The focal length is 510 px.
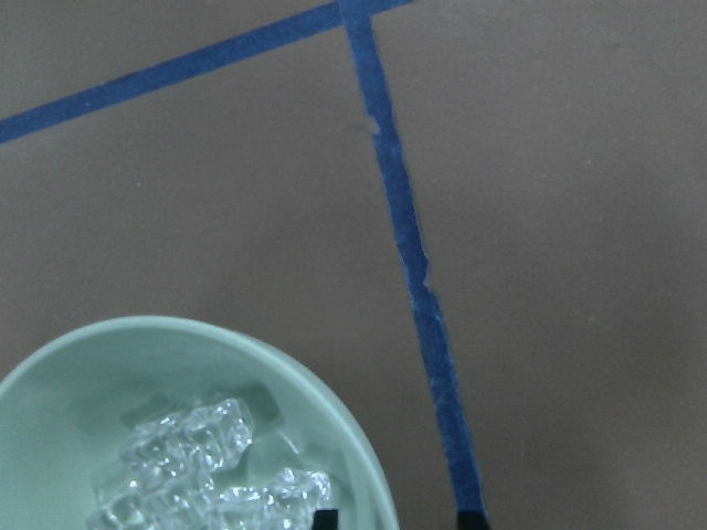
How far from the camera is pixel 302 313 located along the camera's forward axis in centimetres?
18.4

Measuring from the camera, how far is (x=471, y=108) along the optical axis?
0.574 feet

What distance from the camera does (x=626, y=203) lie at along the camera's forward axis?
0.164 meters

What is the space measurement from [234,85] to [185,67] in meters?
0.022

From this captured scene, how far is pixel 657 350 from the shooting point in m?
0.161

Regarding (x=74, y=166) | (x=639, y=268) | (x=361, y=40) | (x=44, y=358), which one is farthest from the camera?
(x=74, y=166)

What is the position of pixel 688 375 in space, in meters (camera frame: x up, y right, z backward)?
(-0.035, 0.104, -0.159)

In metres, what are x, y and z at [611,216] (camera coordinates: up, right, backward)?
(0.015, 0.083, -0.165)

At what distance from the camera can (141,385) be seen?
0.173 m

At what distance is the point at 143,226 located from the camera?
199 mm

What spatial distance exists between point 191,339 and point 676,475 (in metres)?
0.157

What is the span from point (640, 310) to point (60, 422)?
0.625ft

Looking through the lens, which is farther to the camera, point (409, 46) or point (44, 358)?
point (409, 46)

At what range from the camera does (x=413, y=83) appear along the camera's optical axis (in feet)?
0.588

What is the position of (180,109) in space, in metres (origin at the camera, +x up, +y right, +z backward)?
(0.059, -0.067, -0.197)

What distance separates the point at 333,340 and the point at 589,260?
0.090 m

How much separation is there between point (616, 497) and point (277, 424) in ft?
0.370

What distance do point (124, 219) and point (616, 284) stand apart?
18.0 cm

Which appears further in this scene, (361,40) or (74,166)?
(74,166)

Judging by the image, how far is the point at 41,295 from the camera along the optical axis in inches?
8.14

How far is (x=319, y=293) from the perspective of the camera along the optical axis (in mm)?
183

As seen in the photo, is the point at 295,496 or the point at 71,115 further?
the point at 71,115

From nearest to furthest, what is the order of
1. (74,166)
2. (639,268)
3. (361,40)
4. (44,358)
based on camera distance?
(44,358) → (639,268) → (361,40) → (74,166)
